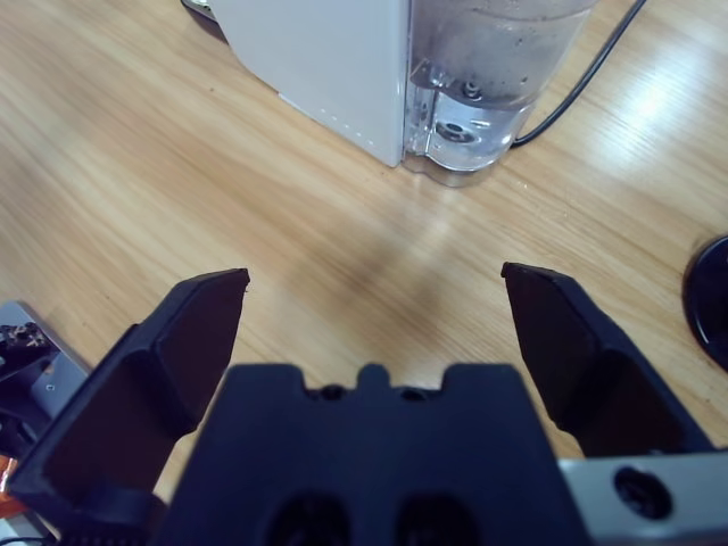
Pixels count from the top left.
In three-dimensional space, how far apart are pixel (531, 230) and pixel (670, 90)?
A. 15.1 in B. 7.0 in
B. 7.0 in
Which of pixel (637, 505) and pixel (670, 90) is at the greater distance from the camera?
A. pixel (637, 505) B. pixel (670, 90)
B. pixel (670, 90)
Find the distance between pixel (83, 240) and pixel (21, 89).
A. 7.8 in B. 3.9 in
A. 7.8 in
